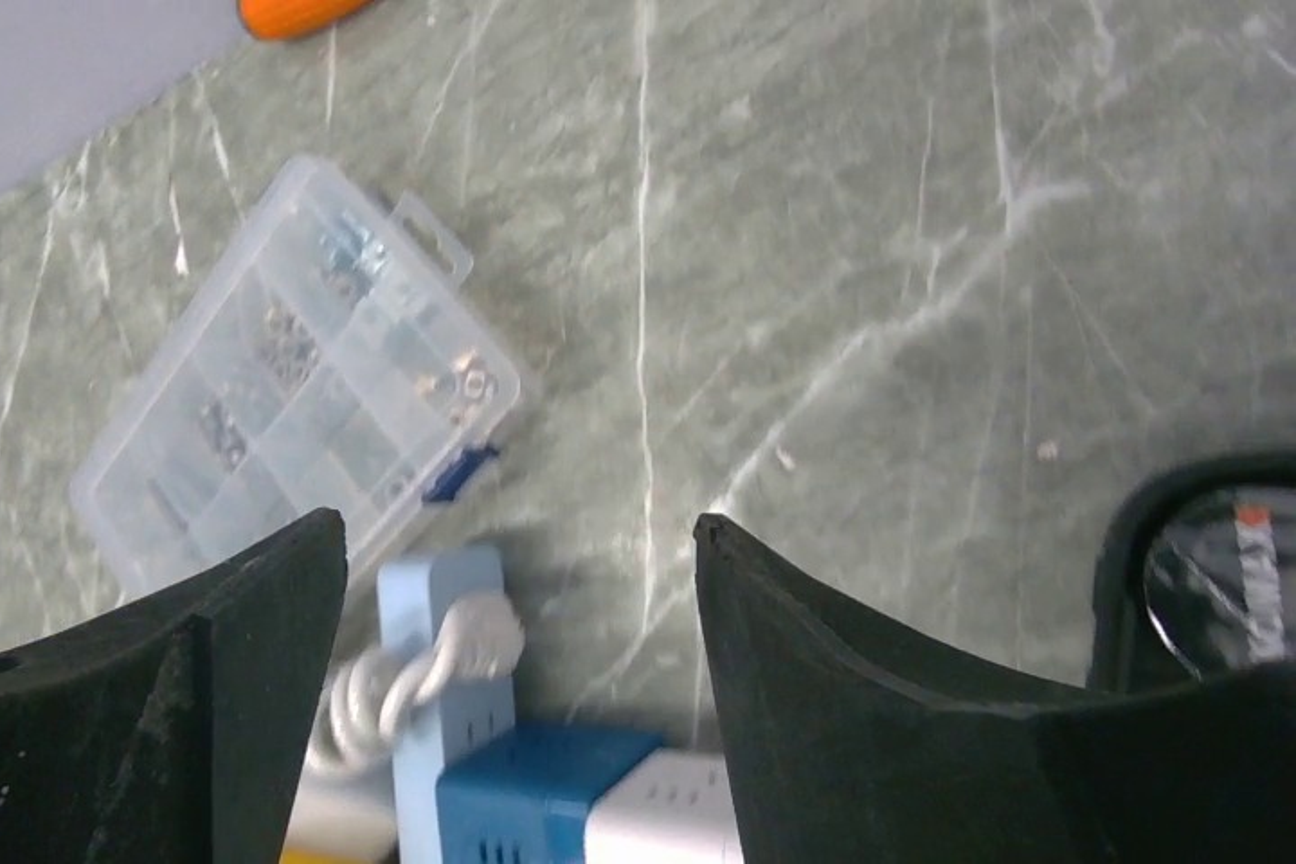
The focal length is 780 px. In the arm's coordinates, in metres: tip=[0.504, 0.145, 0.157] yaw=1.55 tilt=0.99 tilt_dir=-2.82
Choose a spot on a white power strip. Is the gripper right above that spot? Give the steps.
White power strip: pixel (663, 819)
Where the gripper would land: (716, 493)
Offset right in the image: about 0.003 m
Offset up in the image: about -0.086 m
Image right, in the arm's axes = (cos(yaw), sin(yaw)) = (cos(1.55), sin(1.55)) = (0.021, 1.000)
Image up, in the arm's axes = (-sin(yaw), cos(yaw)) = (-1.000, 0.021)
Move = offset right * image right + offset up * image up = 0.003 * (0.021, 1.000) + (-0.086) * (-1.000, 0.021) = (0.086, 0.001) m
Goal = tip + move = (0.504, 0.145) + (0.086, 0.001) = (0.590, 0.146) m
Distance to move = sqrt(0.086^2 + 0.001^2) = 0.086 m
Lined up (within 0.02 m)? 0.086 >= 0.02, so no
